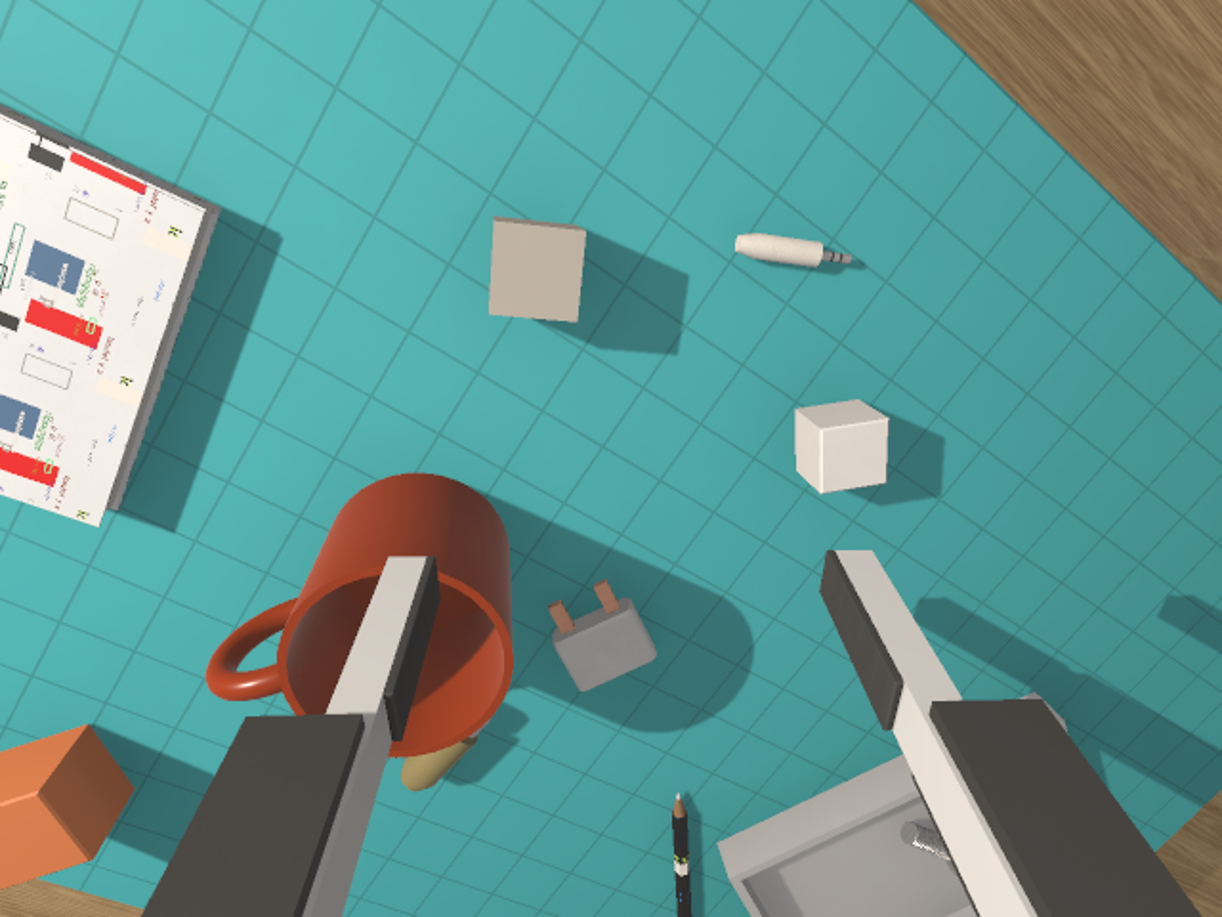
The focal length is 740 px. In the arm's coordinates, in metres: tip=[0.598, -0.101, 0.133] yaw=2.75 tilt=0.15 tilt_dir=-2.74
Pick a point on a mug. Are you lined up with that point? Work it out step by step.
Mug: at (333, 623)
Where the gripper would land: (571, 395)
Error right in the image: about -0.097 m
Error up in the image: about -0.081 m
Image right, in the arm's axes = (cos(yaw), sin(yaw)) = (cos(2.75), sin(2.75)) = (-0.924, 0.382)
Image up, in the arm's axes = (-sin(yaw), cos(yaw)) = (-0.382, -0.924)
Move = error right * image right + error up * image up = -0.097 * (-0.924, 0.382) + (-0.081) * (-0.382, -0.924) = (0.121, 0.038) m
Goal = tip + move = (0.598, -0.101) + (0.121, 0.038) = (0.719, -0.063) m
Length of the move = sqrt(0.121^2 + 0.038^2) = 0.127 m
Lined up (within 0.02 m)? 0.127 >= 0.02, so no
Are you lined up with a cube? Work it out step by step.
Cube: at (535, 270)
Where the gripper would land: (571, 395)
Error right in the image: about -0.014 m
Error up in the image: about 0.053 m
Image right, in the arm's axes = (cos(yaw), sin(yaw)) = (cos(2.75), sin(2.75)) = (-0.924, 0.382)
Image up, in the arm's axes = (-sin(yaw), cos(yaw)) = (-0.382, -0.924)
Move = error right * image right + error up * image up = -0.014 * (-0.924, 0.382) + 0.053 * (-0.382, -0.924) = (-0.007, -0.054) m
Goal = tip + move = (0.598, -0.101) + (-0.007, -0.054) = (0.591, -0.155) m
Length of the move = sqrt((-0.007)^2 + (-0.054)^2) = 0.054 m
Lined up (within 0.02 m)? 0.054 >= 0.02, so no
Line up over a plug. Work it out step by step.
Plug: at (787, 251)
Where the gripper would land: (571, 395)
Error right in the image: about 0.083 m
Error up in the image: about 0.056 m
Image right, in the arm's axes = (cos(yaw), sin(yaw)) = (cos(2.75), sin(2.75)) = (-0.924, 0.382)
Image up, in the arm's axes = (-sin(yaw), cos(yaw)) = (-0.382, -0.924)
Move = error right * image right + error up * image up = 0.083 * (-0.924, 0.382) + 0.056 * (-0.382, -0.924) = (-0.098, -0.020) m
Goal = tip + move = (0.598, -0.101) + (-0.098, -0.020) = (0.500, -0.121) m
Length of the move = sqrt((-0.098)^2 + (-0.020)^2) = 0.100 m
Lined up already (within 0.02 m)? 0.100 >= 0.02, so no
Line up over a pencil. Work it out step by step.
Pencil: at (682, 858)
Where the gripper would land: (571, 395)
Error right in the image: about 0.053 m
Error up in the image: about -0.254 m
Image right, in the arm's axes = (cos(yaw), sin(yaw)) = (cos(2.75), sin(2.75)) = (-0.924, 0.382)
Image up, in the arm's axes = (-sin(yaw), cos(yaw)) = (-0.382, -0.924)
Move = error right * image right + error up * image up = 0.053 * (-0.924, 0.382) + (-0.254) * (-0.382, -0.924) = (0.048, 0.255) m
Goal = tip + move = (0.598, -0.101) + (0.048, 0.255) = (0.646, 0.154) m
Length of the move = sqrt(0.048^2 + 0.255^2) = 0.259 m
Lined up already (within 0.02 m)? 0.259 >= 0.02, so no
